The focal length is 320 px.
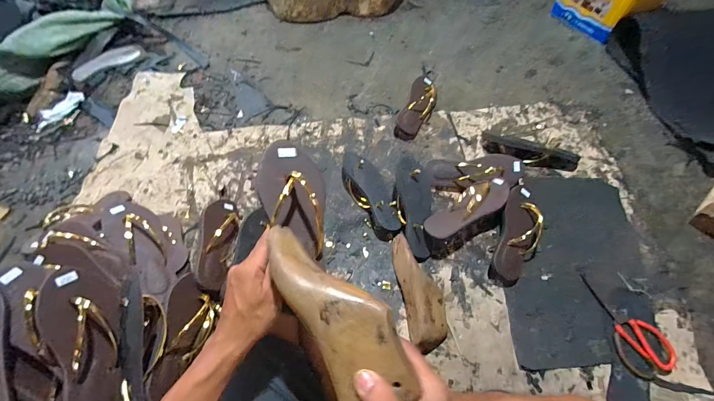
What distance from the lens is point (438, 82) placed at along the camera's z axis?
101.5 cm

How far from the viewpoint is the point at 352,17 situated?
1.18 m

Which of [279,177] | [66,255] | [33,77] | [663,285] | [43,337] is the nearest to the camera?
[279,177]

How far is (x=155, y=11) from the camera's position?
4.004 ft

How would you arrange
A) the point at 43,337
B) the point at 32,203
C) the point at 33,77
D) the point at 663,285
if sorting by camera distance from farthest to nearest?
1. the point at 33,77
2. the point at 32,203
3. the point at 663,285
4. the point at 43,337

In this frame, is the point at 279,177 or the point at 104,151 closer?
the point at 279,177

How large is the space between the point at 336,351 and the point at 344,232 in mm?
471

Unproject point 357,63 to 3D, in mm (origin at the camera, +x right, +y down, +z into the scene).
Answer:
(1, -460, 1074)

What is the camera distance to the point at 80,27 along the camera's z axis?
1.05 metres

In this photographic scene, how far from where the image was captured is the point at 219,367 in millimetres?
337

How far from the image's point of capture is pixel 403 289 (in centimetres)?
67.8

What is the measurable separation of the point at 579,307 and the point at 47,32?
165.5cm

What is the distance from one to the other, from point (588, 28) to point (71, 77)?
1.72 m

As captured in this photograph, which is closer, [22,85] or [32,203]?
[32,203]

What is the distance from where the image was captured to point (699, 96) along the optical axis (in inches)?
34.59

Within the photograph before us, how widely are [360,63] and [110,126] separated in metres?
0.80

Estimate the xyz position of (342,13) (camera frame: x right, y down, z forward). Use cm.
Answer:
(-5.2, -68.6, 116.7)

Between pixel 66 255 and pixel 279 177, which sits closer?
pixel 279 177

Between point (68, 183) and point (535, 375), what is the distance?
1.22 metres

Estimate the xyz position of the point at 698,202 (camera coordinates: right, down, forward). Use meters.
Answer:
(0.817, 0.005, 0.764)

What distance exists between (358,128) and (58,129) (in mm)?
912

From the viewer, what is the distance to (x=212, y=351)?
0.34 metres

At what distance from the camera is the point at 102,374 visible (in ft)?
1.60
